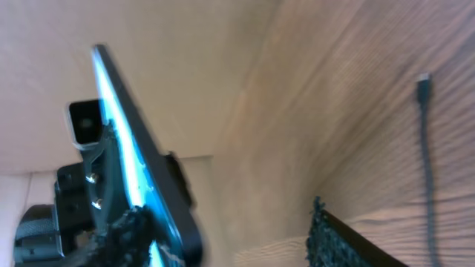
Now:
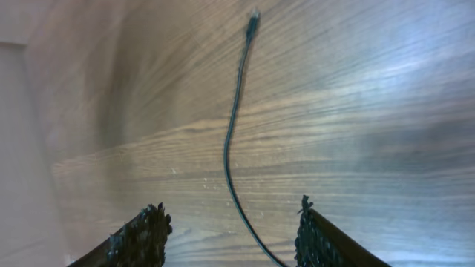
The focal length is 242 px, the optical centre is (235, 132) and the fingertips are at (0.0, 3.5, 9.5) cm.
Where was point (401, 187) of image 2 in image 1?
out of view
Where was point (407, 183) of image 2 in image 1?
out of view
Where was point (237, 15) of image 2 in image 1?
[396, 84]
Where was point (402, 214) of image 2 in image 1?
out of view
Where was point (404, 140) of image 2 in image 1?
out of view
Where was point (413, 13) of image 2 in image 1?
out of view
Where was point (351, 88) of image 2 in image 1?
out of view
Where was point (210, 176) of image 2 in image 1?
out of view
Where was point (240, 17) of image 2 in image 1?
[402, 85]
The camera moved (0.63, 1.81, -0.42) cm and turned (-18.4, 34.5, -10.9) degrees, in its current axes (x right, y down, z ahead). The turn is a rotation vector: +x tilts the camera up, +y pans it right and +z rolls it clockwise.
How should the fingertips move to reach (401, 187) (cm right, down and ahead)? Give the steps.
Same point in image 1: out of view, so can't triangulate
Depth: about 21.0 cm
Right of the camera: about 14.7 cm
Down from the camera: about 4.8 cm
From the fingertips = (right, down, depth) - fingertips = (14.7, 4.8, 21.0) - (0.0, 3.5, 9.5) = (14.7, 1.3, 11.5) cm
Between the fingers? no
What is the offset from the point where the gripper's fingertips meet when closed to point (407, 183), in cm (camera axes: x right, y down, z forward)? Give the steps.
Same point in image 1: out of view, so can't triangulate
Depth: about 20.7 cm
Right of the camera: about 15.0 cm
Down from the camera: about 4.4 cm
From the fingertips = (right, down, depth) - fingertips = (15.0, 4.4, 20.7) - (0.0, 3.5, 9.5) = (15.0, 0.9, 11.2) cm
Between the fingers? no
